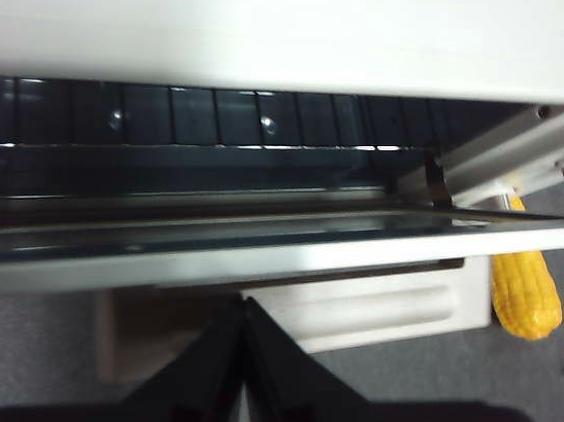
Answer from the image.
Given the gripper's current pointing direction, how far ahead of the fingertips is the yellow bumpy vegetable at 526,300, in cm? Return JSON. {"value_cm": 19.6}
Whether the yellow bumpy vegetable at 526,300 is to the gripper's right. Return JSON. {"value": true}
